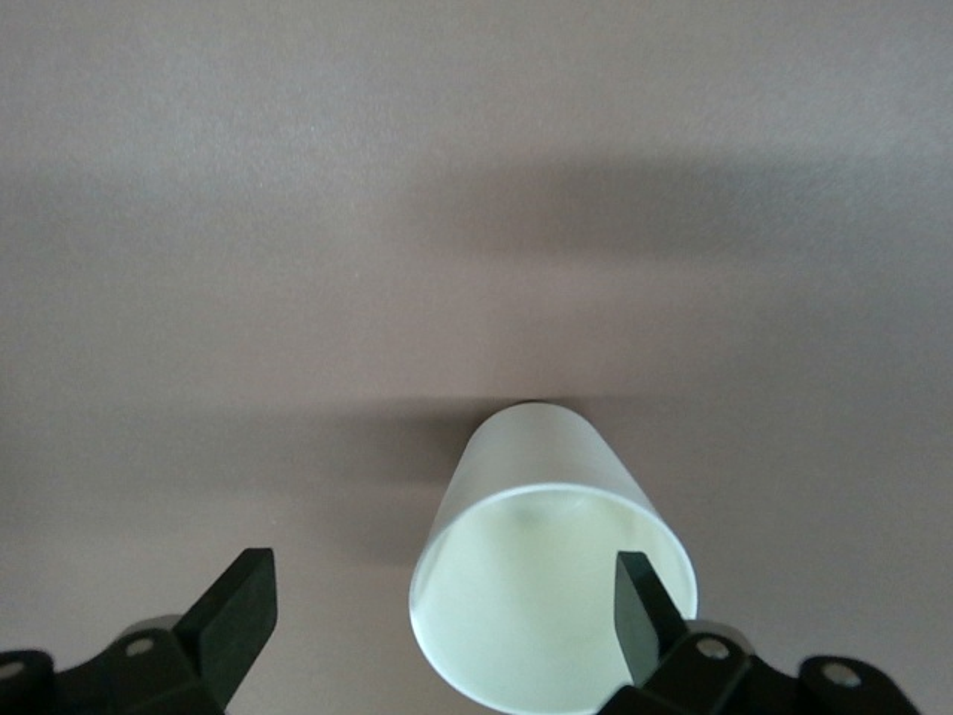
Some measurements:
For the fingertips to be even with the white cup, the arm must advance 70 mm.
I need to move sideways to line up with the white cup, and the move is 35 mm right.
